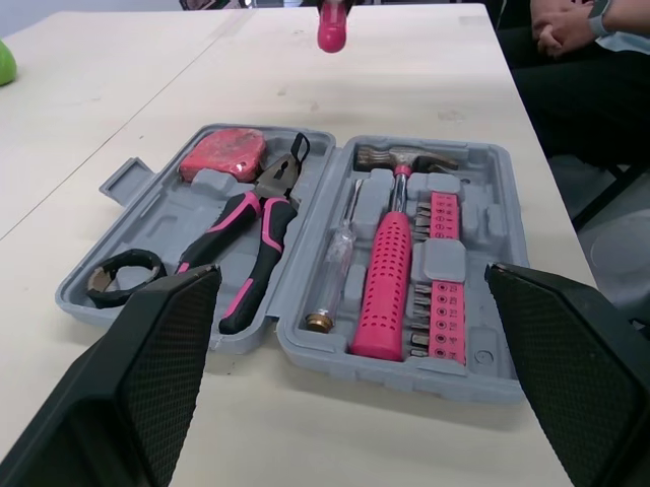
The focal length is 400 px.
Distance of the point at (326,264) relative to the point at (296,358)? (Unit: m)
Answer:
Approx. 0.061 metres
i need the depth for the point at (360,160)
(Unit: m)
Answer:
Approx. 0.304 metres
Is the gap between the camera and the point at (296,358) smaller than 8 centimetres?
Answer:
No
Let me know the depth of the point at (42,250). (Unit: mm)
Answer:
Approx. 281 millimetres
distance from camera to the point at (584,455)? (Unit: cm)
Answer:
Approx. 6.7 centimetres
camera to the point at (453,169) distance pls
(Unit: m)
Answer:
Approx. 0.283 metres
